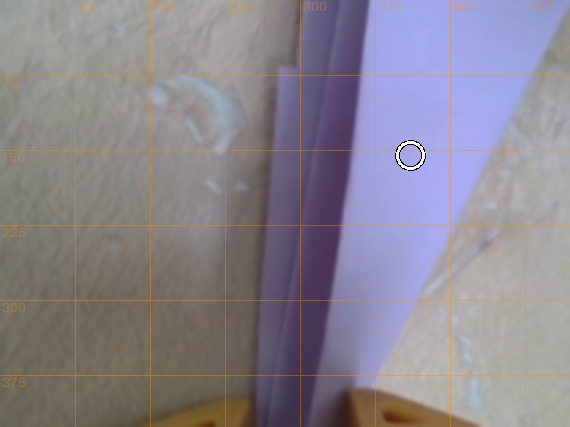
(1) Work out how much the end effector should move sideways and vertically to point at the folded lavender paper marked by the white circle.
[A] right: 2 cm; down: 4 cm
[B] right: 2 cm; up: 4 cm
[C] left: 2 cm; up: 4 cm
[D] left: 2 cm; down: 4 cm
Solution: [B]
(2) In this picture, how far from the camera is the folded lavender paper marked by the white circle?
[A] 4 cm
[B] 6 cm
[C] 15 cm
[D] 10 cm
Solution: [D]
